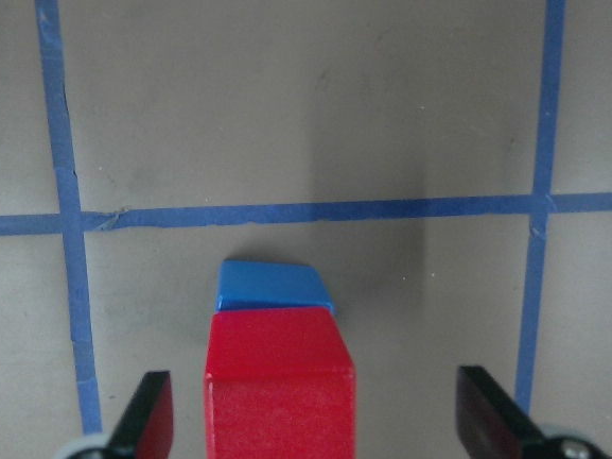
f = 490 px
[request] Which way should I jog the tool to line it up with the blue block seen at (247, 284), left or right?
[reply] My answer: left.
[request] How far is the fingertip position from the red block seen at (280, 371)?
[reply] Looks like 0.4 inches.
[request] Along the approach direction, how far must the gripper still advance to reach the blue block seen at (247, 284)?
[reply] 2.3 inches ahead.
